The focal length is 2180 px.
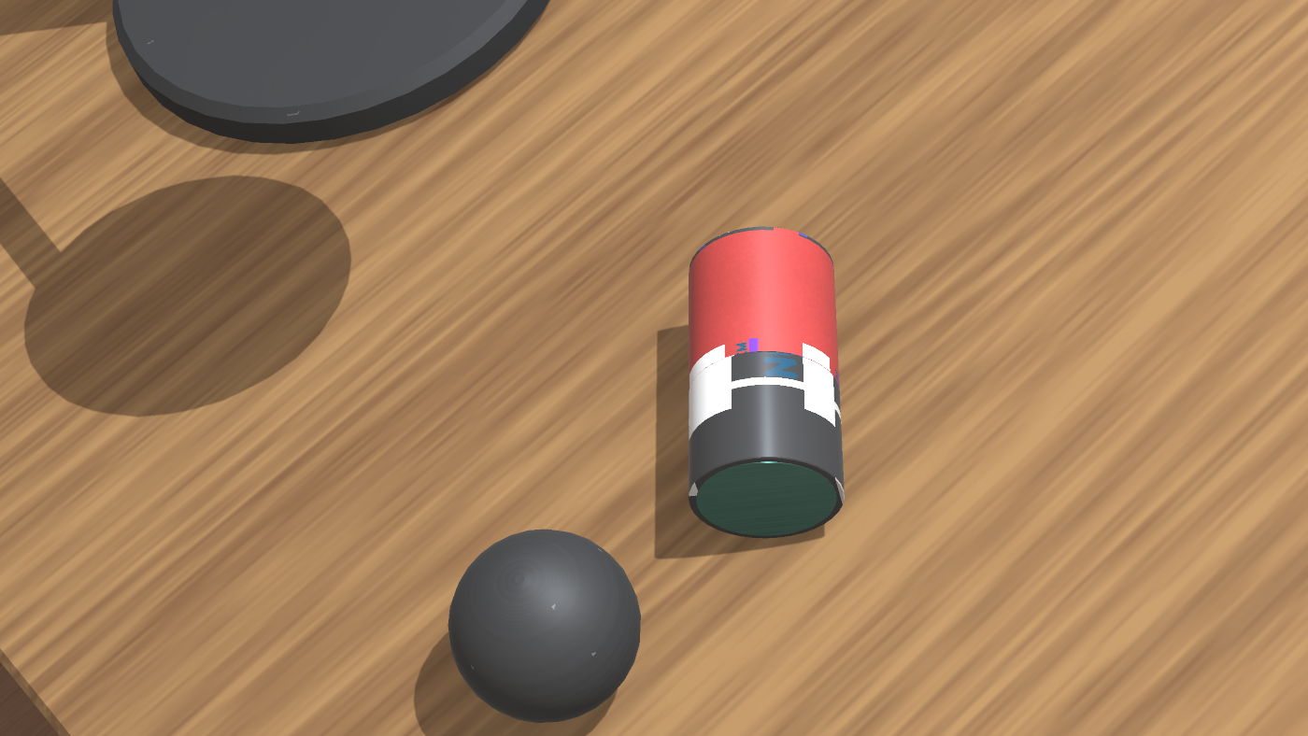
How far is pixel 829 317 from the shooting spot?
0.48 metres

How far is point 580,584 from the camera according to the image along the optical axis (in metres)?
0.44

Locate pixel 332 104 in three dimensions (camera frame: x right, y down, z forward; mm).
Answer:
(-83, -68, 561)

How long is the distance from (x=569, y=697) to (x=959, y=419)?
0.11m

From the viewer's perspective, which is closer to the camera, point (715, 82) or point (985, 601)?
point (985, 601)

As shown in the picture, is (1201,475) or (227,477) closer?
(1201,475)

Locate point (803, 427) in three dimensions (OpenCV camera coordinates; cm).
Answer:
(3.1, 1.2, 45.4)

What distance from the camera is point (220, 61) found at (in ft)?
1.90

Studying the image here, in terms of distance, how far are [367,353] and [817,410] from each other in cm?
12.6

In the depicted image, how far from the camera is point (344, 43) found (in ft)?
1.88

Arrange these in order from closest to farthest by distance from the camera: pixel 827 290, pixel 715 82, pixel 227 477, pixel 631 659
1. pixel 631 659
2. pixel 827 290
3. pixel 227 477
4. pixel 715 82

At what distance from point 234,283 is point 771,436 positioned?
0.17 m

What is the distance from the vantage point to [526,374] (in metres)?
0.52

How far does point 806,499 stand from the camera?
1.513 ft

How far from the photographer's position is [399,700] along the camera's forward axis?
18.60 inches

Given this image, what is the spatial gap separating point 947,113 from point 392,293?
0.14 meters

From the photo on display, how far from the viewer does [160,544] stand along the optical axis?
510mm
